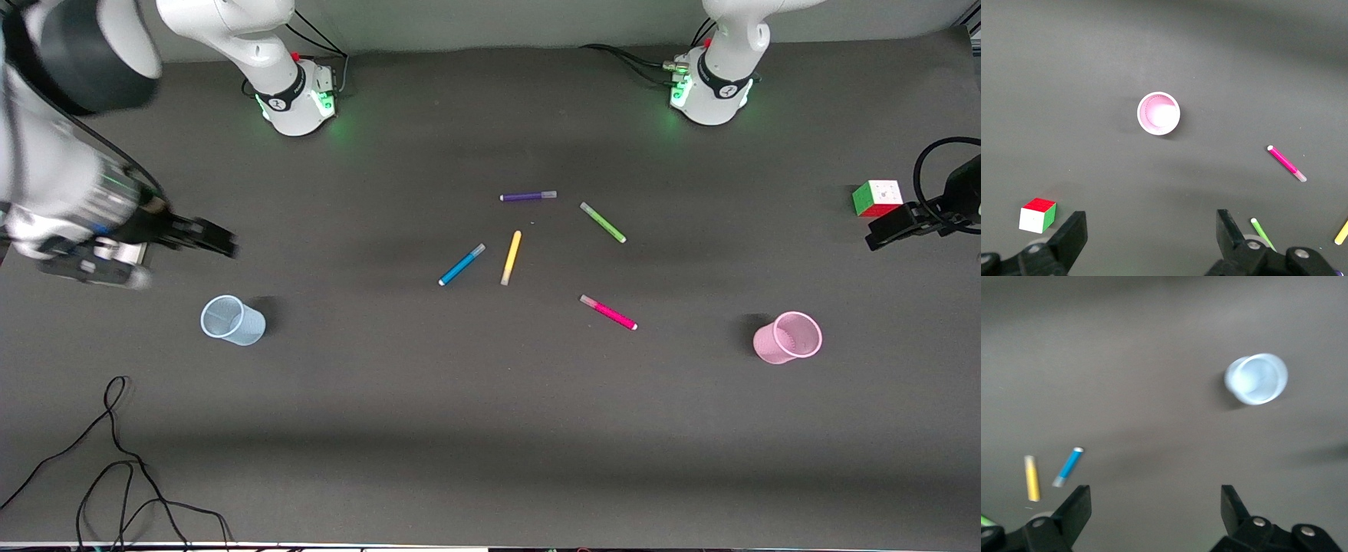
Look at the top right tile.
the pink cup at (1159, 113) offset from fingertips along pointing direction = 39.7 centimeters
